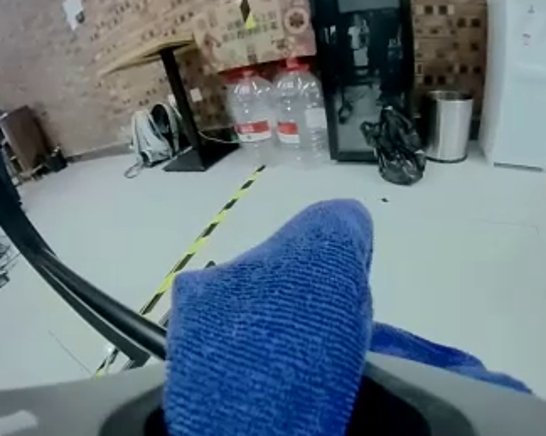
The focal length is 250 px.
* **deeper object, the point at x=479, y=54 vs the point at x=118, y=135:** point at x=118, y=135
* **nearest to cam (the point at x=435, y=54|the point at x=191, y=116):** point at x=435, y=54
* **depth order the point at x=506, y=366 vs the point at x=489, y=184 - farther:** point at x=489, y=184
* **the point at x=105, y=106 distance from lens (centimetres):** 218.9
